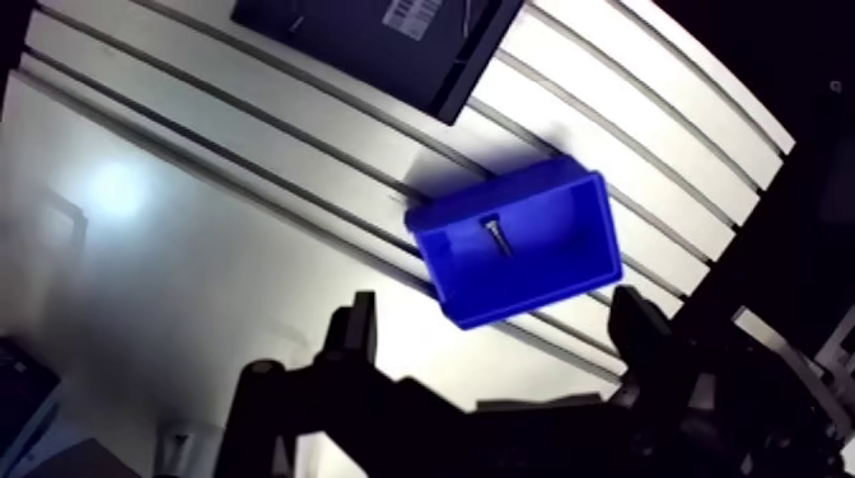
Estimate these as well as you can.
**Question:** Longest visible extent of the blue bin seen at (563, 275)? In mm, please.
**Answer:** 167 millimetres

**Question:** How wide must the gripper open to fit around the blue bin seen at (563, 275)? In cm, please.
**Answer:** 11.6 centimetres

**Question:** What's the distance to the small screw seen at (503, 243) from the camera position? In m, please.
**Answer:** 0.454 metres

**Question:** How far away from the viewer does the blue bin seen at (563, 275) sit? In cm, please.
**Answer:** 42.6 centimetres

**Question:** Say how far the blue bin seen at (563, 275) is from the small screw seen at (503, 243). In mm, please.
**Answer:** 65 millimetres

